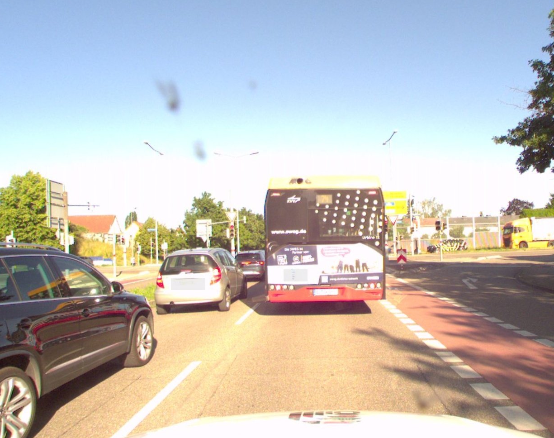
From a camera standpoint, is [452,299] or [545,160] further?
[545,160]

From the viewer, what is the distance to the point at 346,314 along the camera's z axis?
9.54 meters

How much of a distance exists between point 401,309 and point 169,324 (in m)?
5.19

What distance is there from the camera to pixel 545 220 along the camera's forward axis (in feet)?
169

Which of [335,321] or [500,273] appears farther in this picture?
[500,273]

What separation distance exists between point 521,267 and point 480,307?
49.7 feet

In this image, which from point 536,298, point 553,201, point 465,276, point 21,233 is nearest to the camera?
point 536,298

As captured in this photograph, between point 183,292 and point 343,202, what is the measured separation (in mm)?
4422

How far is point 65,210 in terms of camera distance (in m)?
34.3

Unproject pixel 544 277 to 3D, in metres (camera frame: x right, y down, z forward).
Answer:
(10.32, 2.20, 15.78)

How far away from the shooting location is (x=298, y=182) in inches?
374

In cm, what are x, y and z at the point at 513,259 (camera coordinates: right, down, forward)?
(1717, 285, 2988)

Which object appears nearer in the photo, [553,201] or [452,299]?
[452,299]

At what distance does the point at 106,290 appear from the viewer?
568 centimetres

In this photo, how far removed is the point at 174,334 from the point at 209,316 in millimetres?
1962

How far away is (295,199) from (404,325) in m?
3.34

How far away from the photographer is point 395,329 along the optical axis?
25.3ft

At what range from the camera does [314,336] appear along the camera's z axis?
8.90m

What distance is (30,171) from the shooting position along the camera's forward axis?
6181cm

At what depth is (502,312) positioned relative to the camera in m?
9.20

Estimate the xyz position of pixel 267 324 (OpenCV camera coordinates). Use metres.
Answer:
(-0.14, 2.06, 8.64)

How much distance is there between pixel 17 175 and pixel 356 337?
6381cm

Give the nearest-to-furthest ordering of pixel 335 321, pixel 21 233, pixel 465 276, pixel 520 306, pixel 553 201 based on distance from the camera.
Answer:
pixel 335 321 → pixel 520 306 → pixel 465 276 → pixel 21 233 → pixel 553 201
